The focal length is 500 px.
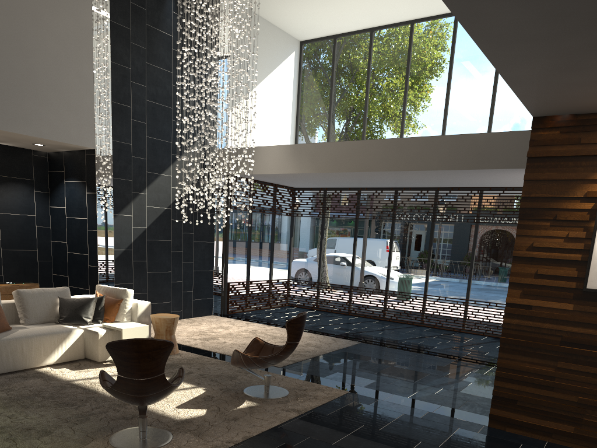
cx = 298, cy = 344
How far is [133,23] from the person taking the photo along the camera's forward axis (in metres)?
7.78

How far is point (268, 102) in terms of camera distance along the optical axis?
10.7 m

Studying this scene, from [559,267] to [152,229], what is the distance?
6626 millimetres

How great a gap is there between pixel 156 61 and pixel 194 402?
20.5ft

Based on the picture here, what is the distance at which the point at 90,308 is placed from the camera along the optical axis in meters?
6.47

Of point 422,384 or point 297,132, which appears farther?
point 297,132

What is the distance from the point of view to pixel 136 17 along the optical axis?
780 cm

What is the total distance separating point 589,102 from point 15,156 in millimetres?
7883

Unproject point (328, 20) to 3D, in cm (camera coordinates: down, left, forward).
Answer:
(-647, -60, 1003)

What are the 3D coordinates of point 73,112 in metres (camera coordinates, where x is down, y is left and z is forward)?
(-3.33, 3.24, 7.22)

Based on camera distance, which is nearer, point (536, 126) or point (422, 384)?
point (536, 126)

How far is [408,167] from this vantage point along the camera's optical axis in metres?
7.92

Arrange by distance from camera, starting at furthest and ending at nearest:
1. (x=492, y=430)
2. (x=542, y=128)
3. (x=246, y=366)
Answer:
(x=246, y=366)
(x=492, y=430)
(x=542, y=128)

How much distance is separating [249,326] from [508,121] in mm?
6005

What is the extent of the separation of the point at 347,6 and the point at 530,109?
7008mm

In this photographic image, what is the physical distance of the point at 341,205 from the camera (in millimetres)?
11150

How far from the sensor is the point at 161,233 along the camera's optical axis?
8887 millimetres

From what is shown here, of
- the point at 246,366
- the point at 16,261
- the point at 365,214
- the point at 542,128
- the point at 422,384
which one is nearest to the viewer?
the point at 542,128

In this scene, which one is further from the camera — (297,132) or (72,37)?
(297,132)

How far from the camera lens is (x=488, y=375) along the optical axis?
6842mm

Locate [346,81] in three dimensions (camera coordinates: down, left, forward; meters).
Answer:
(-5.63, -1.02, 10.76)

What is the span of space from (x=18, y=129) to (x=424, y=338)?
279 inches

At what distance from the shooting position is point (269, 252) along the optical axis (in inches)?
454
